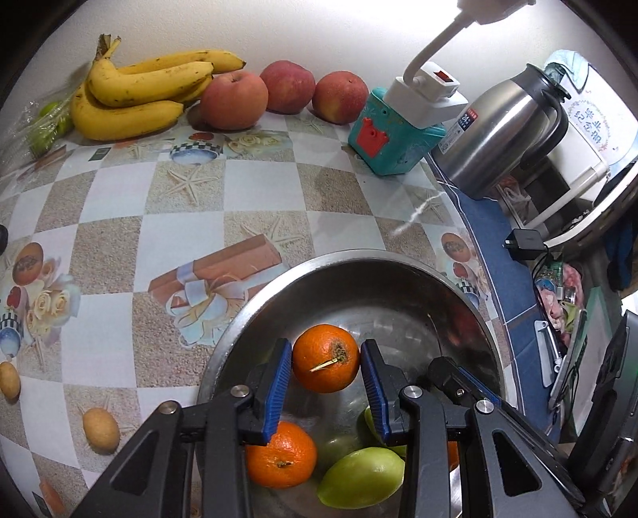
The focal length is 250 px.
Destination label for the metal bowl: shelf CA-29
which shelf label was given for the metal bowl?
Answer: The metal bowl goes to shelf CA-29.
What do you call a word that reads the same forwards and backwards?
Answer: It's called a palindrome.
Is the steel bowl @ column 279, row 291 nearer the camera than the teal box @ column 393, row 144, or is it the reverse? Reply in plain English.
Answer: In this photo, of the steel bowl @ column 279, row 291 and the teal box @ column 393, row 144, the one closer to the camera is the steel bowl.
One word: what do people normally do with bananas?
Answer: Eat
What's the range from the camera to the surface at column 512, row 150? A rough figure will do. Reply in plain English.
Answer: In this image, the depth of the surface at column 512, row 150 is roughly 25 centimeters.
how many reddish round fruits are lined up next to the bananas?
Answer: There are three of them.
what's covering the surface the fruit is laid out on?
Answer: A checkered, patterned tablecloth
